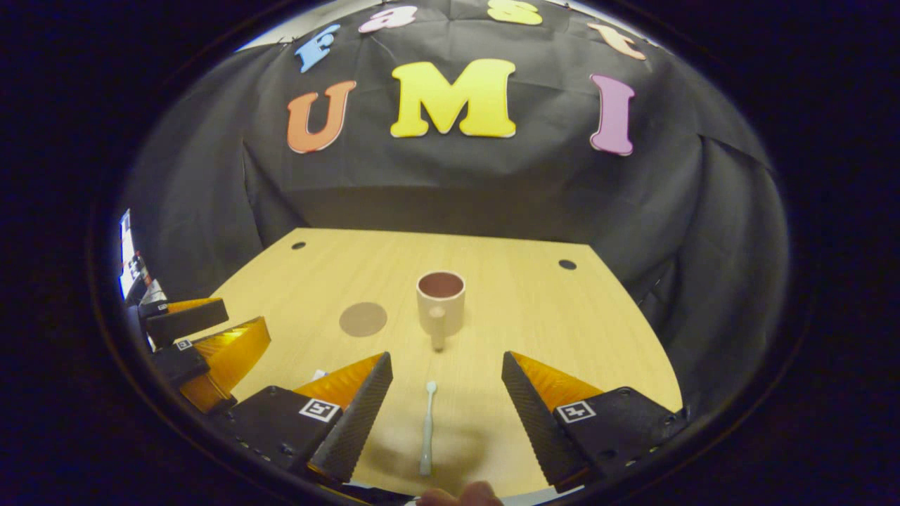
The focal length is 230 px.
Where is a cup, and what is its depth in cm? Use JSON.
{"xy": [439, 300], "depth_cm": 31.2}
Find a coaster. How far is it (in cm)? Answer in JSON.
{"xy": [363, 318], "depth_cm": 40.2}
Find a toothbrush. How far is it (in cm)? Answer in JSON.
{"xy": [427, 426], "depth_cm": 22.7}
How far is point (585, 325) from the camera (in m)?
0.377
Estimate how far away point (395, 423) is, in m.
0.229
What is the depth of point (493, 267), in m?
0.555
